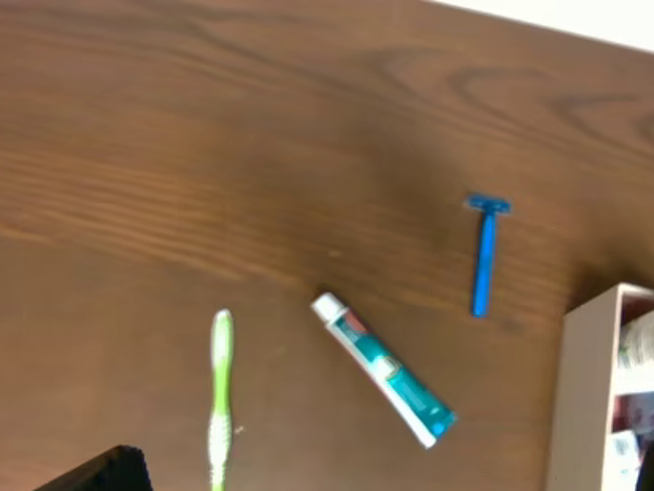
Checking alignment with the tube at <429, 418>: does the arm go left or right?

right

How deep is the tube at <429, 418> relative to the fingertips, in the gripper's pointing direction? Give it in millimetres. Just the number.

244

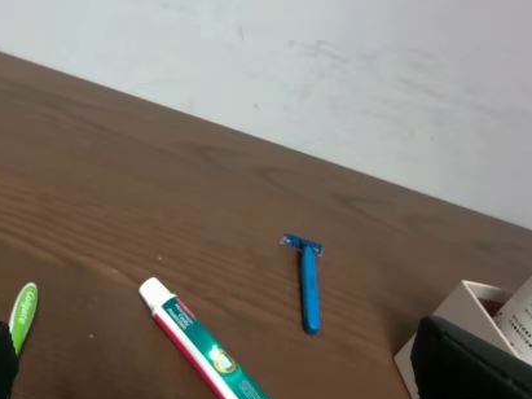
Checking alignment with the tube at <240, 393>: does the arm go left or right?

right

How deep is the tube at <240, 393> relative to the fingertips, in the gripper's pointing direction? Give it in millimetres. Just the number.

103

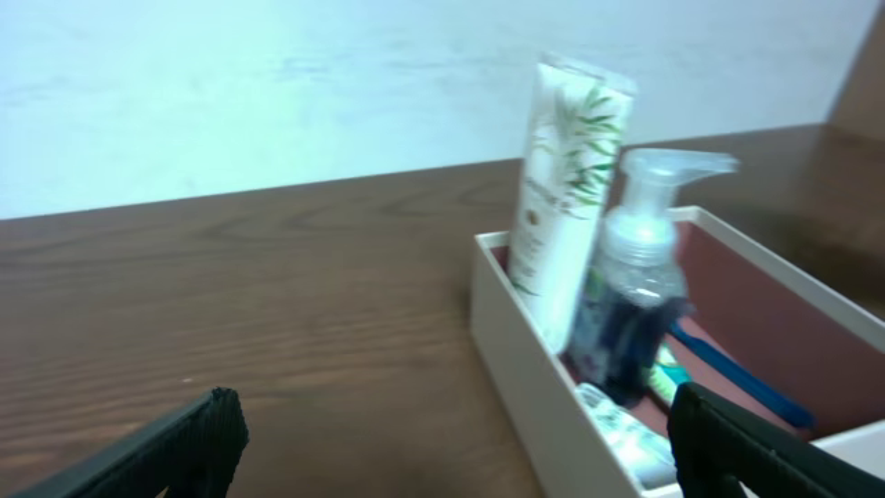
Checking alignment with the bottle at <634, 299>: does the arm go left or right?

right

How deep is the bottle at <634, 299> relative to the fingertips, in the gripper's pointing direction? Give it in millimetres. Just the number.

145

